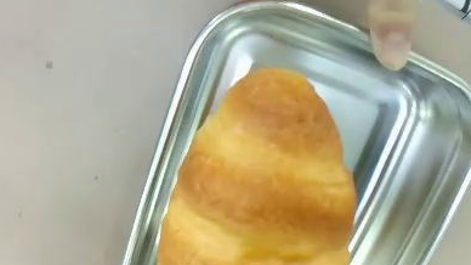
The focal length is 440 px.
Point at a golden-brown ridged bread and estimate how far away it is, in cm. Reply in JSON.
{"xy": [259, 219], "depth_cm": 9.4}
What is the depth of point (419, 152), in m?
0.20
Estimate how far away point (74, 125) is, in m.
0.21
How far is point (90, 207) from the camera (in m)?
0.23
